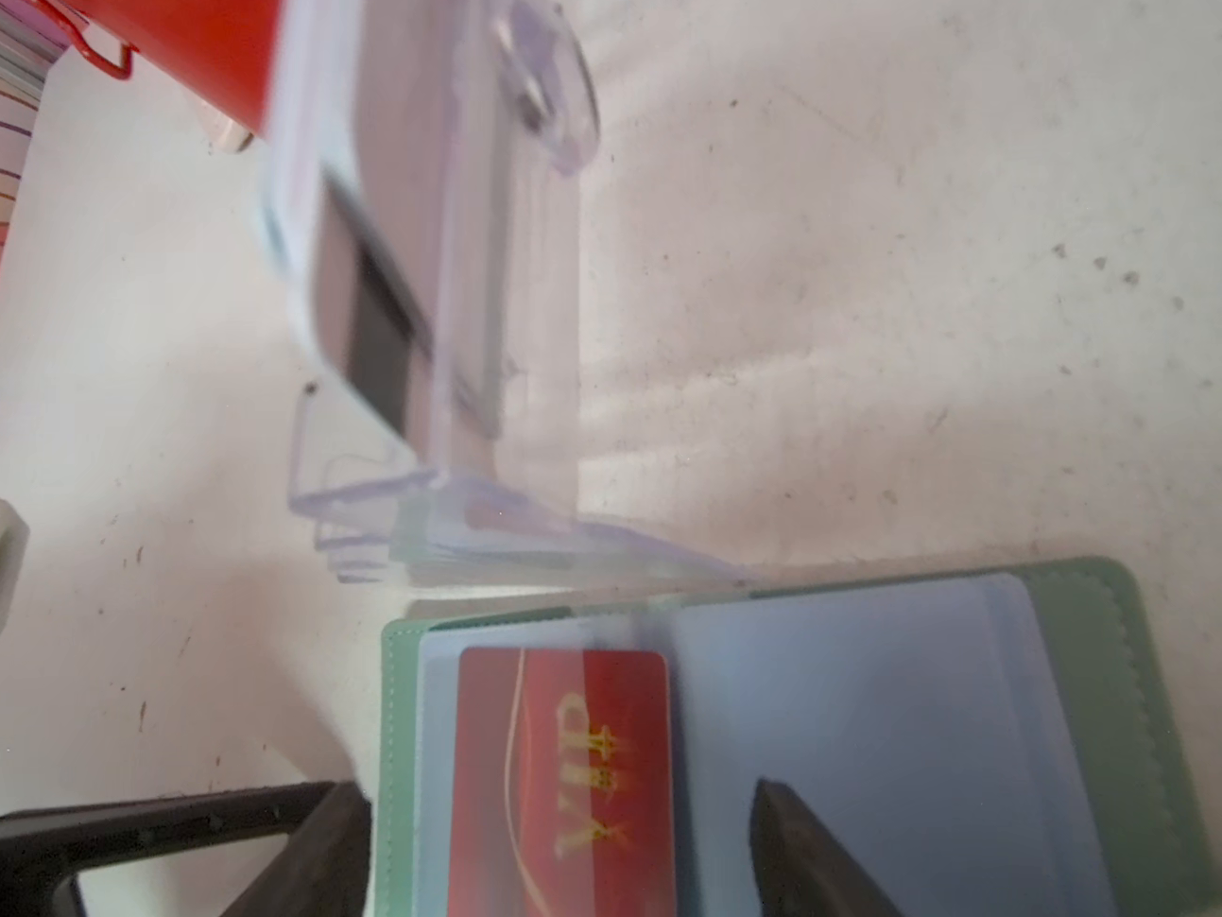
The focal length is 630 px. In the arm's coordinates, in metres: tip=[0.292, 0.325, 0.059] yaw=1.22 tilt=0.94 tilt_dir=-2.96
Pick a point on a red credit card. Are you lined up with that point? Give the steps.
Red credit card: pixel (535, 766)
Where the gripper would land if lowered straight down: (651, 782)
Gap right in the image ~ -0.022 m
Gap up in the image ~ 0.002 m
Image right, in the arm's axes = (cos(yaw), sin(yaw)) = (cos(1.22), sin(1.22)) = (0.344, 0.939)
Image up, in the arm's axes = (-sin(yaw), cos(yaw)) = (-0.939, 0.344)
Move = gap right * image right + gap up * image up = -0.022 * (0.344, 0.939) + 0.002 * (-0.939, 0.344) = (-0.009, -0.020) m
Target = tip + move = (0.292, 0.325) + (-0.009, -0.020) = (0.283, 0.305) m
Length of the move = sqrt((-0.009)**2 + (-0.020)**2) = 0.022 m
Lined up (within 0.02 m)? 0.022 >= 0.02, so no
